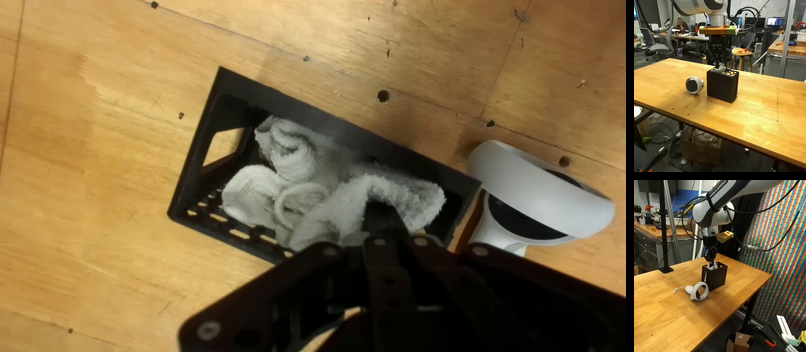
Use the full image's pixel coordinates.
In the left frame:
- deeper of the point at 528,191 and the point at 299,88: the point at 299,88
- farther of the point at 167,336 and the point at 503,54: the point at 167,336
- estimated depth of the point at 40,223: 0.322 m
